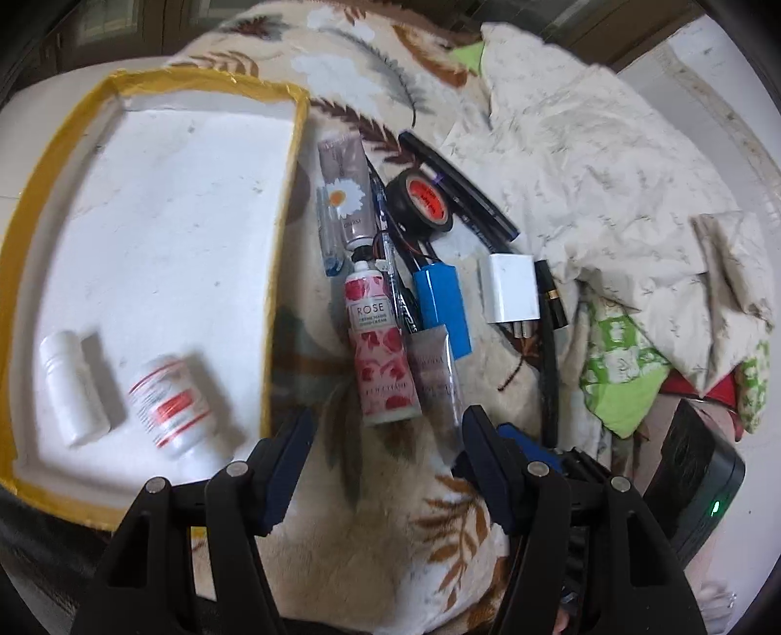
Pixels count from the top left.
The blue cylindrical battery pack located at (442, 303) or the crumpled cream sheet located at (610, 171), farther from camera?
the crumpled cream sheet
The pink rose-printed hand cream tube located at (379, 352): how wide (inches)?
Close to 1.2 inches.
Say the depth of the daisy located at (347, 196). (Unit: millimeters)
Close to 197 millimeters.
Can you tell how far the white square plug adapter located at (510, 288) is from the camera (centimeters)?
That's 22.9 centimeters.
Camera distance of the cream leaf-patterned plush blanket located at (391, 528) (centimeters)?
The cream leaf-patterned plush blanket located at (391, 528) sits about 16.9 centimeters away.
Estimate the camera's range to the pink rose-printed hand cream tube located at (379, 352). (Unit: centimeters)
It's roughly 18.6 centimeters from the lens.
